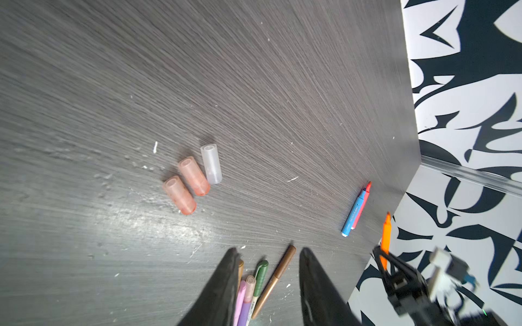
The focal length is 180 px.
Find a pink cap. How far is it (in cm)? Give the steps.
Location: (174, 188)
Endpoints: (168, 179), (191, 213)
Apparent size = sqrt((191 - 168)^2 + (213 - 179)^2) = 41 px
Physical size ≈ 3.8 cm
Distance = focal length * physical size / apparent size = 180 * 3.8 / 41 = 16.7 cm
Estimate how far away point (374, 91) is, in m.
0.347
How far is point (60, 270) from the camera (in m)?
0.143
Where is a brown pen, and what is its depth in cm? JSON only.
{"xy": [291, 251], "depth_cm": 32.5}
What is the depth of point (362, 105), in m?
0.337
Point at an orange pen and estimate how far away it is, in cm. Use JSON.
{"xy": [383, 260], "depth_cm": 40.3}
